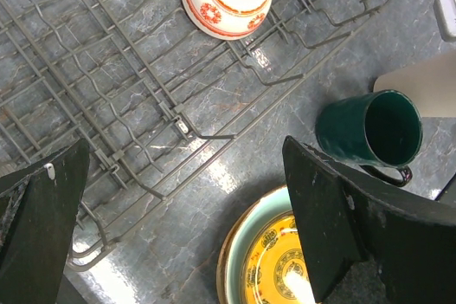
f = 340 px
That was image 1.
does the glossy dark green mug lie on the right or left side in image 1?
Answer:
right
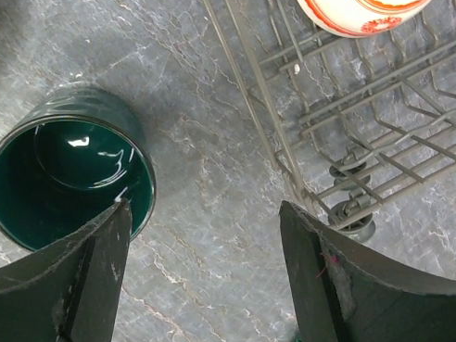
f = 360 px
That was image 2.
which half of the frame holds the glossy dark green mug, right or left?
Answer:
left
